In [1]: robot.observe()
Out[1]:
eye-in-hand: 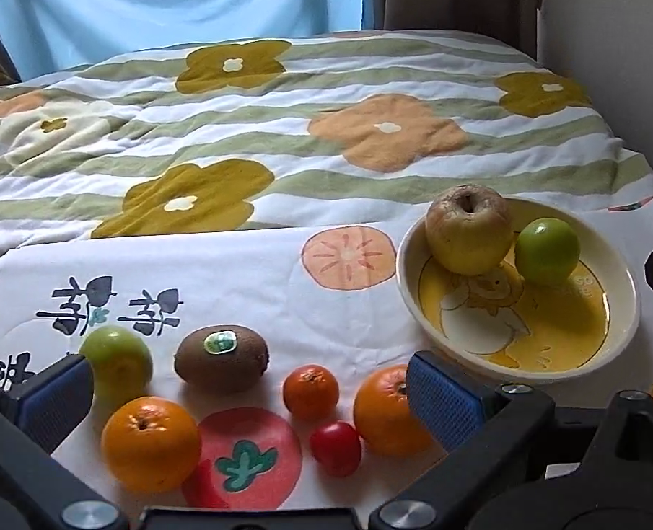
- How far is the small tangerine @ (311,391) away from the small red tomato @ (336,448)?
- 42 millimetres.
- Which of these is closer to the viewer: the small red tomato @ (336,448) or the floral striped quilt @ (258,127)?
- The small red tomato.
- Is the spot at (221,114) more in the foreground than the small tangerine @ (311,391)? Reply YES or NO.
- NO.
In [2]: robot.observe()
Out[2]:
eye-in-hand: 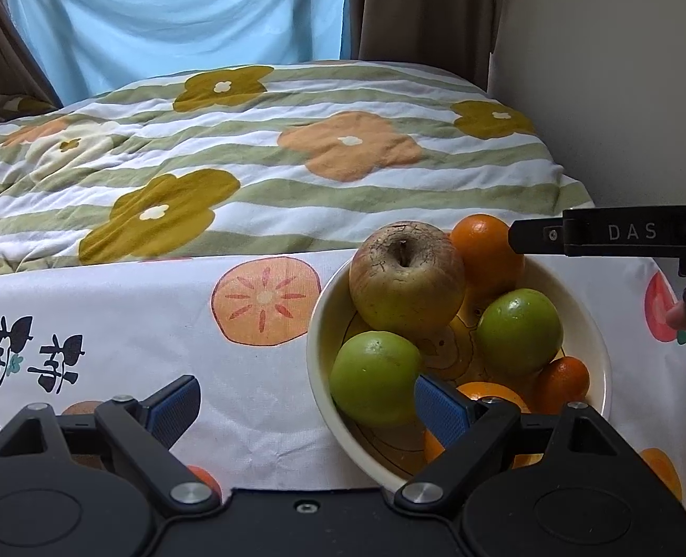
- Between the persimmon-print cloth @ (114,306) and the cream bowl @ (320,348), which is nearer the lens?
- The cream bowl.
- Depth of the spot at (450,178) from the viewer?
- 711 millimetres.
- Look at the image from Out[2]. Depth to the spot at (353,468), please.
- 204 millimetres.
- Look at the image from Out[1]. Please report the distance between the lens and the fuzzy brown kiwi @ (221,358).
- 343 millimetres.
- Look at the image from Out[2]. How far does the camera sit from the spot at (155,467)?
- 62 millimetres.
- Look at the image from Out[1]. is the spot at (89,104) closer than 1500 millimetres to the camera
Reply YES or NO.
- YES.
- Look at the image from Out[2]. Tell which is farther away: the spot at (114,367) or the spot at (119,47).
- The spot at (119,47).
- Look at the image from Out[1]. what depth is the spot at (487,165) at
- 893 millimetres.
